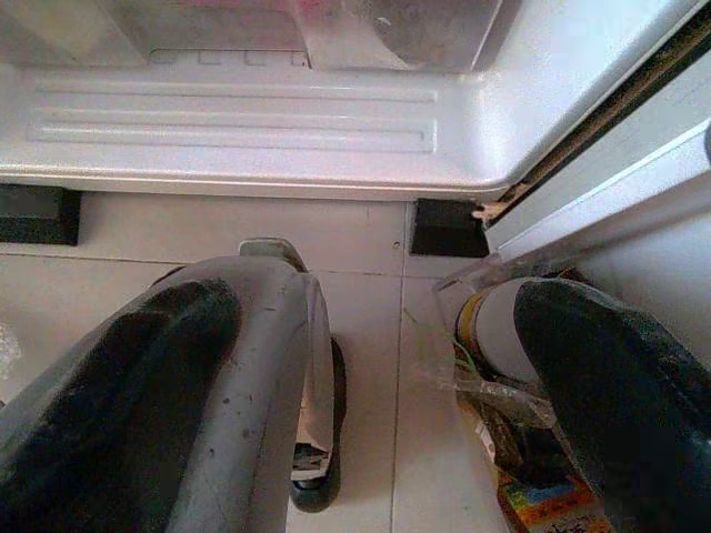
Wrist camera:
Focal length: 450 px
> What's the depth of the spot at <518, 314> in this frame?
The distance from the camera to the spot at <518, 314> is 4.2 inches.
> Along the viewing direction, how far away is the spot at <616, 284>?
The camera is separated from the spot at <616, 284> by 10.8 inches.
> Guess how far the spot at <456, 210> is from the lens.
Along the camera's viewing axis, the spot at <456, 210> is 21.0 inches out.
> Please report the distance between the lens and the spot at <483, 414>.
The spot at <483, 414> sits 13.6 inches from the camera.
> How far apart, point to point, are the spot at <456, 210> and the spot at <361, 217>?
The Euclidean distance from the spot at <456, 210> to the spot at <361, 217> measures 4.7 inches.
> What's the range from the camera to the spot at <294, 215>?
Relative to the camera, the spot at <294, 215> sits at a depth of 22.8 inches.
